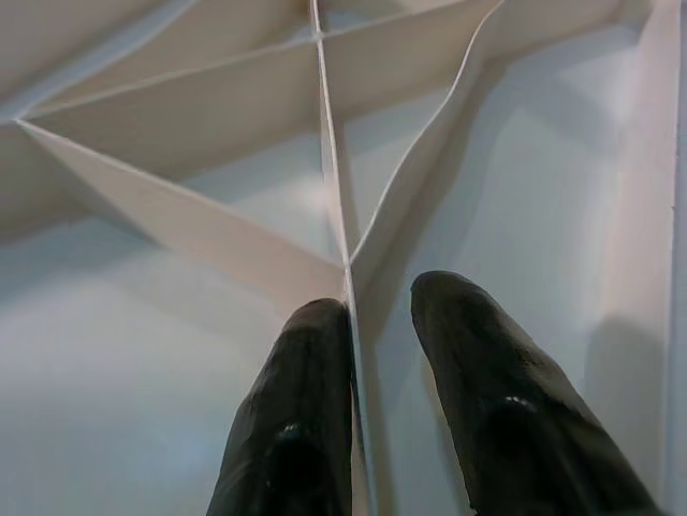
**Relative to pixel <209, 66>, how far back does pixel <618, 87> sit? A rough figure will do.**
2 in behind.

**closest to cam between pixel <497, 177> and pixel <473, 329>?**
Pixel <473, 329> is closer.

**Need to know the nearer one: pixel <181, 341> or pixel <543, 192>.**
Looks like pixel <181, 341>.

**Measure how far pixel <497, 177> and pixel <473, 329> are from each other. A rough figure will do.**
My estimate is 4 in.

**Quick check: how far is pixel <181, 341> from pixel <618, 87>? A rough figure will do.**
Straight line: 8 in.

